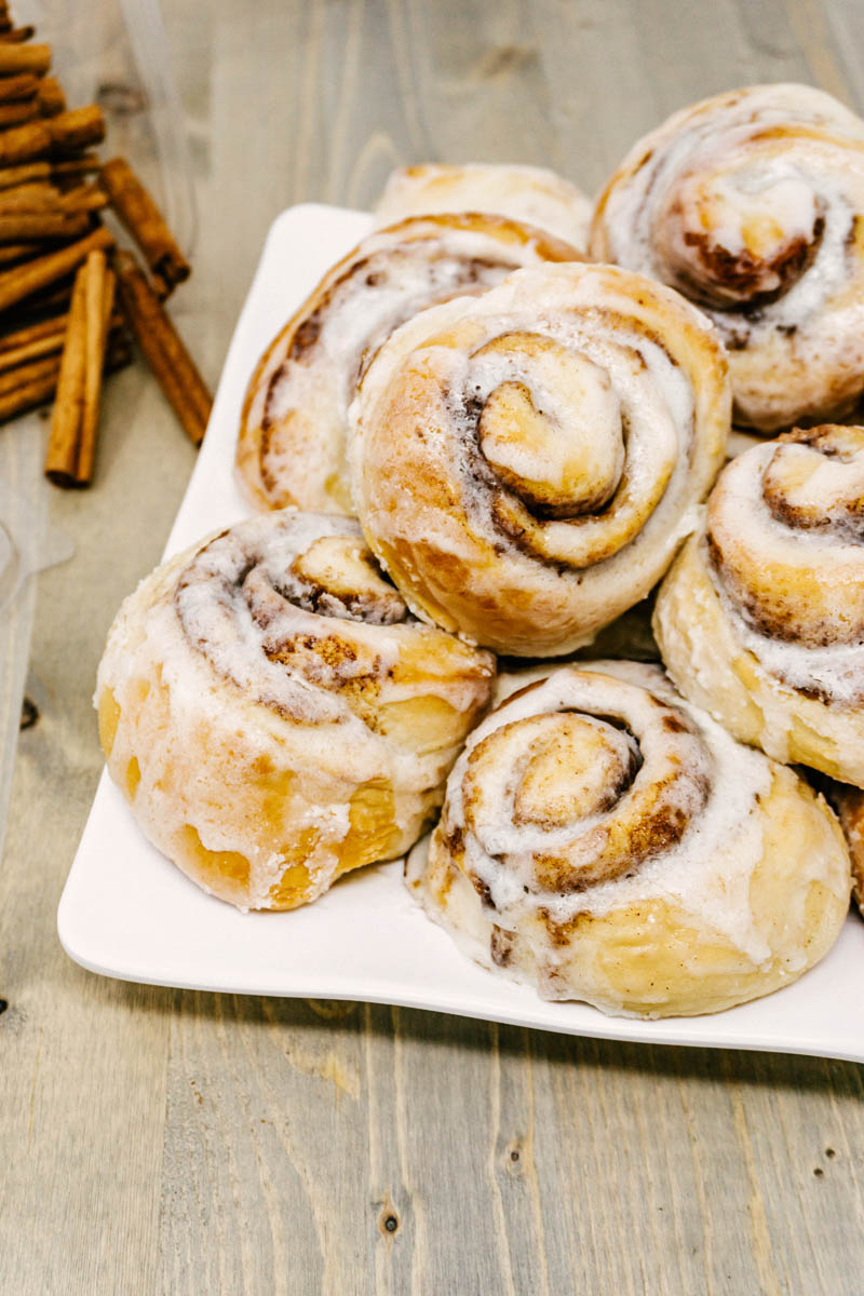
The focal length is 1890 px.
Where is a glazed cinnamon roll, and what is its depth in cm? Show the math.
Position in the image: (631, 849)
Opposite edges: (448, 798), (845, 912)
Size in the image = sqrt((845 - 448)^2 + (912 - 798)^2) = 413 px
Physical size ≈ 8.1 cm
Depth = focal length * physical size / size in the image = 1890 * 8.1 / 413 = 37.1 cm
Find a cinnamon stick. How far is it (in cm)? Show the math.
Position in the image: (93, 358)
Opposite edges: (83, 485), (102, 252)
Size in the image = sqrt((102 - 83)^2 + (485 - 252)^2) = 234 px
Physical size ≈ 6.8 cm
Depth = focal length * physical size / size in the image = 1890 * 6.8 / 234 = 54.9 cm
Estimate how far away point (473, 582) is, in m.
0.38
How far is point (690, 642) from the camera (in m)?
0.39
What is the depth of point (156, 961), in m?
0.38
